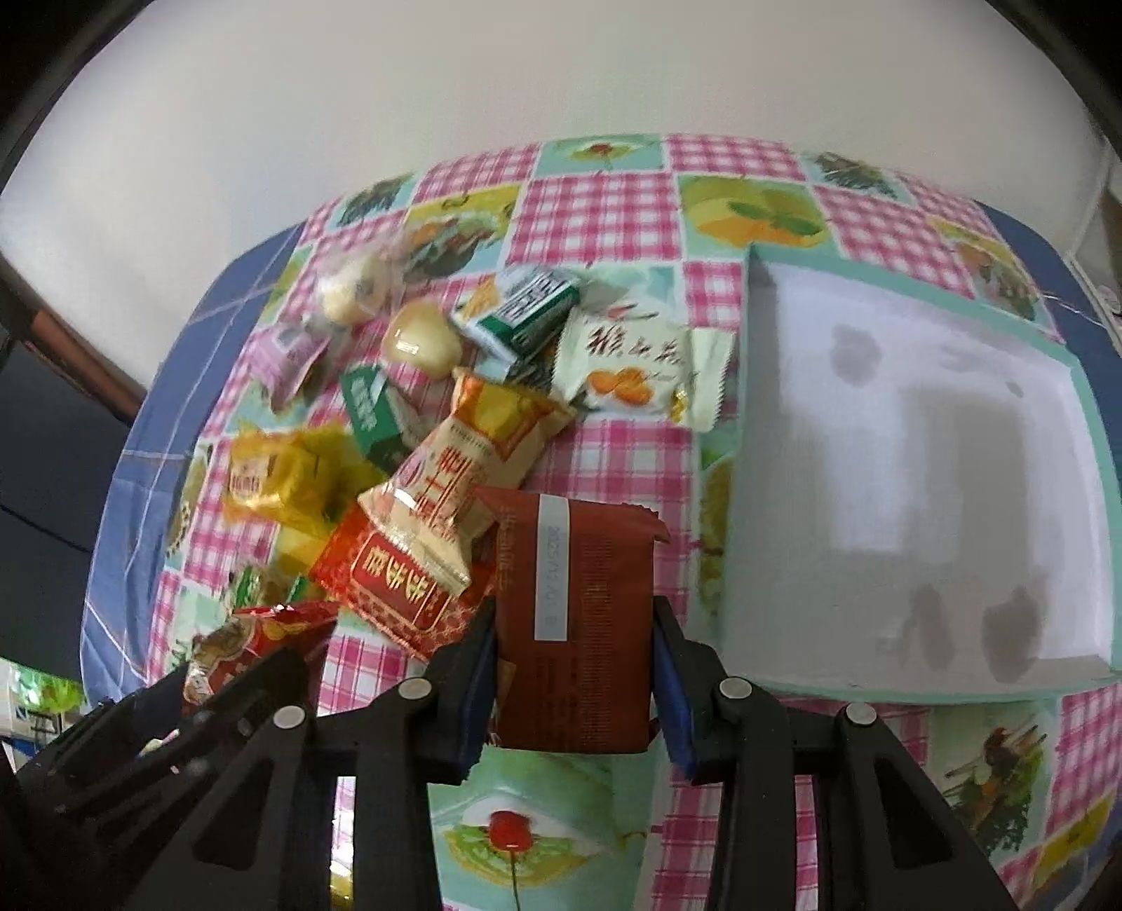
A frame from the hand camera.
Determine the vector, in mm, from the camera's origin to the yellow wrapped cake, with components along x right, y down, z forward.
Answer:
(-153, -9, 194)
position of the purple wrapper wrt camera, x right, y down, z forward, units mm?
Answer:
(-192, -97, 245)
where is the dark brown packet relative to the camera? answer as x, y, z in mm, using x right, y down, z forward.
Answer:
(1, 30, 102)
